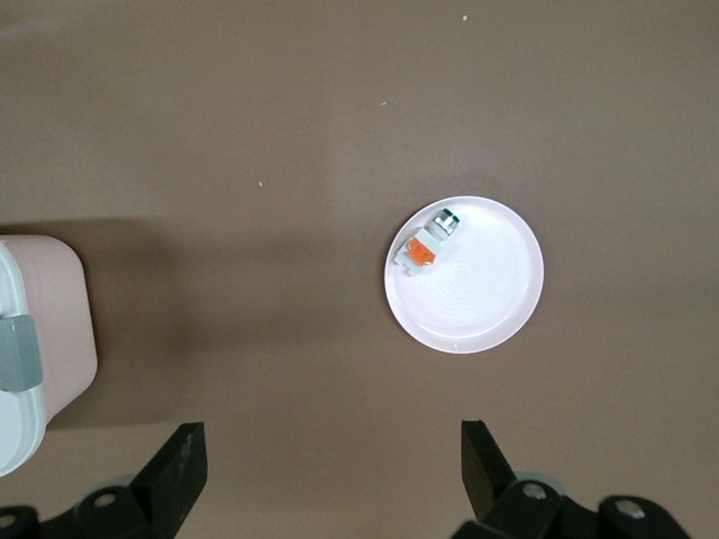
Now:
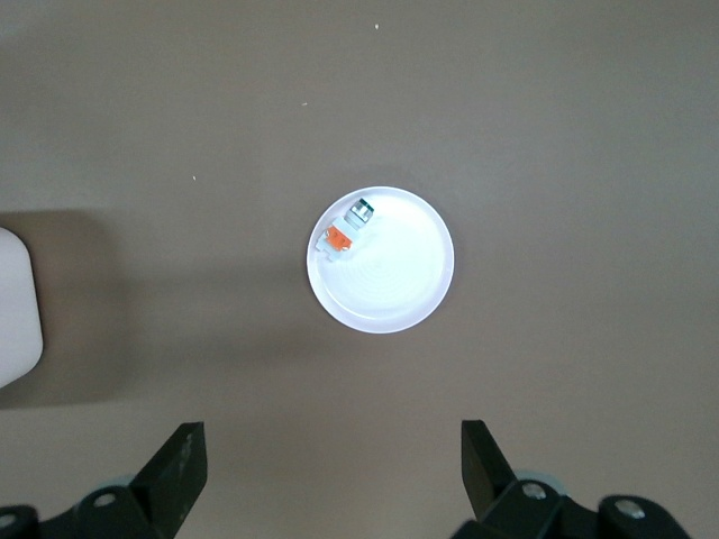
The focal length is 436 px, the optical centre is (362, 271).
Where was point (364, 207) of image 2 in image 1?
[449, 218]
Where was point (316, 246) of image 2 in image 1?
[394, 259]
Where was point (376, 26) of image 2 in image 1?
[465, 17]
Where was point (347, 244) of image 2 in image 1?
[431, 258]
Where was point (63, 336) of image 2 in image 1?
[117, 353]
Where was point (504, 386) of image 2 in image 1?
[589, 409]
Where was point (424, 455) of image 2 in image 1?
hidden
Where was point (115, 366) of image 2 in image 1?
[172, 386]
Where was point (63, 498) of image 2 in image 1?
hidden
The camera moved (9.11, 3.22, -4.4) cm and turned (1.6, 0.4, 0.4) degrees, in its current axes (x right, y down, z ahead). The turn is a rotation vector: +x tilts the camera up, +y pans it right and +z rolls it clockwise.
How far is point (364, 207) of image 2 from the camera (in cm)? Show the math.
Same point in image 1: (449, 218)
Lens distortion: small
Without the rotation = (449, 218) rotated by (-1.6, -0.4, -0.4) degrees = (445, 230)
Shift in x = 445 − 364 = 81 px
Pixels from centre = 445 − 362 = 83 px
Depth = (focal length × move right − pixels from centre × move ahead) / shift = (436 × 9.11 − 83 × (-4.4)) / 81 = (3971.96 − (-365.2)) / 81 = 4337.16 / 81 = 53.5 cm
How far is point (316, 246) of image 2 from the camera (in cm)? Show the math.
Same point in image 1: (394, 259)
Lens distortion: small
Without the rotation = (394, 259) rotated by (-1.6, -0.4, -0.4) degrees = (391, 271)
Shift in x = 391 − 316 = 75 px
Pixels from centre = 391 − 362 = 29 px
Depth = (focal length × move right − pixels from centre × move ahead) / shift = (436 × 9.11 − 29 × (-4.4)) / 75 = (3971.96 − (-127.6)) / 75 = 4099.56 / 75 = 54.7 cm
